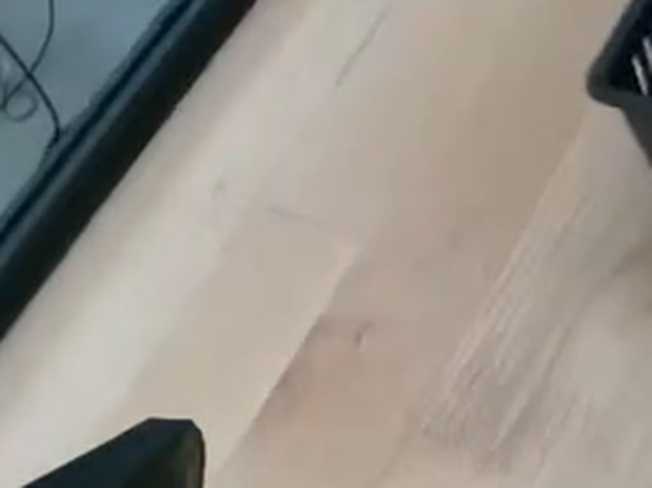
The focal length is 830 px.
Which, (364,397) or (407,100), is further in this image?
(407,100)

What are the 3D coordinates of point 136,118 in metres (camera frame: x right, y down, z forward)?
(-0.074, -0.049, 0.336)

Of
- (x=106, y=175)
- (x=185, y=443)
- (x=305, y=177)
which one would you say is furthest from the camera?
(x=106, y=175)

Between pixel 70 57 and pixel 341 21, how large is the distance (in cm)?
172.1

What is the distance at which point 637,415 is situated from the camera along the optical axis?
21.1 cm

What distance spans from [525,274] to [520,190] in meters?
0.031

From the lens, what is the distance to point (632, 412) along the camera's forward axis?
0.212 metres

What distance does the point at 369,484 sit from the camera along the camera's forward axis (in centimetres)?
22.9

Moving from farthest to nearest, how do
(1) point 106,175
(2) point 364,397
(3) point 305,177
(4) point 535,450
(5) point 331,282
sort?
(1) point 106,175 → (3) point 305,177 → (5) point 331,282 → (2) point 364,397 → (4) point 535,450

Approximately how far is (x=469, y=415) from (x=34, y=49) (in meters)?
1.957

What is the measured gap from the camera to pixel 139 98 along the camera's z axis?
0.335 meters

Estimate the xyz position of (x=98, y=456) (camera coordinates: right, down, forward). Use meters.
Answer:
(-0.024, 0.023, 0.089)

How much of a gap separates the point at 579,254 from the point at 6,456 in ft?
0.654

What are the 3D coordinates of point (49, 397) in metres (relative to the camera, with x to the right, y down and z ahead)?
(-0.094, 0.053, 0.289)

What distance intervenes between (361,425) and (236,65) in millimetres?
169

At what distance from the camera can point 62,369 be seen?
0.293 meters

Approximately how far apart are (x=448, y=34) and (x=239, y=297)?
0.124 meters

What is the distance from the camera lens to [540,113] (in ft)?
0.899

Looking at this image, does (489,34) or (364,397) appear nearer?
(364,397)

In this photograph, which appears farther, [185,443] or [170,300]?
[170,300]

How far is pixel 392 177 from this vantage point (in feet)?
0.930

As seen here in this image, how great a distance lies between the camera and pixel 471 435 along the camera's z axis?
22.5 cm

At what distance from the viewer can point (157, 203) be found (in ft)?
1.045
